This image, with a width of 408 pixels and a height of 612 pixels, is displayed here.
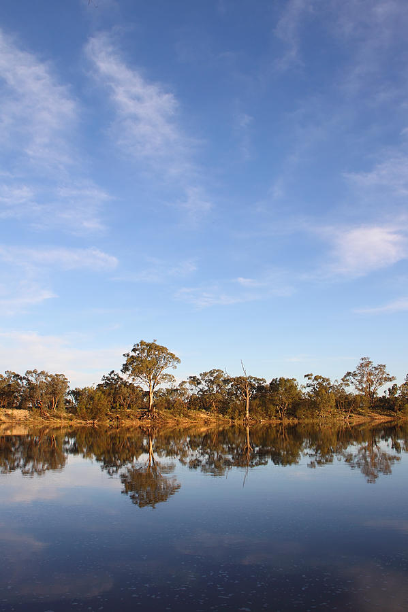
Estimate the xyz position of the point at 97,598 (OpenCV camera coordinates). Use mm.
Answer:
(-2014, 5510, 7977)

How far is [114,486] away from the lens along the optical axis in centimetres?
1834

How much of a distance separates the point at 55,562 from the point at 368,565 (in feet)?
23.4

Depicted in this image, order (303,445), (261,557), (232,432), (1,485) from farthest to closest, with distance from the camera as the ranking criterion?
1. (232,432)
2. (303,445)
3. (1,485)
4. (261,557)

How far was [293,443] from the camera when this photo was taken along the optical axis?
1510 inches

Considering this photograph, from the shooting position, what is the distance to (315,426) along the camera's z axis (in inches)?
2884

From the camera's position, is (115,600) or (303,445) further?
(303,445)

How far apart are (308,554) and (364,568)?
4.42ft

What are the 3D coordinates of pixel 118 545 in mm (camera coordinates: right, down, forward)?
(-2193, 6134, 10820)

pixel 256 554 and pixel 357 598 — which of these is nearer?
pixel 357 598

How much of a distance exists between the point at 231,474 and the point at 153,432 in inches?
1382

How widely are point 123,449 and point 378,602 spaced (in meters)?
27.5

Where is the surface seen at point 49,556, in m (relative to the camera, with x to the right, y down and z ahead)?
(-3.72, 6.04, 10.19)

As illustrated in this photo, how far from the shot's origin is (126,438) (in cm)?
4306

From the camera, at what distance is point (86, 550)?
10.6 meters

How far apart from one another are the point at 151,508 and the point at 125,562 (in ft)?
16.1

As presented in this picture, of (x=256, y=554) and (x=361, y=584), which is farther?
(x=256, y=554)

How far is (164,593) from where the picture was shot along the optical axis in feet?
26.7

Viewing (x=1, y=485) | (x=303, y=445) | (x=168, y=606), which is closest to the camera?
(x=168, y=606)

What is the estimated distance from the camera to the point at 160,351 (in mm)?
73938

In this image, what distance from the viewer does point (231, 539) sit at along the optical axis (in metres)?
11.2

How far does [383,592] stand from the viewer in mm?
8070

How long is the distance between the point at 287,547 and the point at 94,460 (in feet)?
62.9
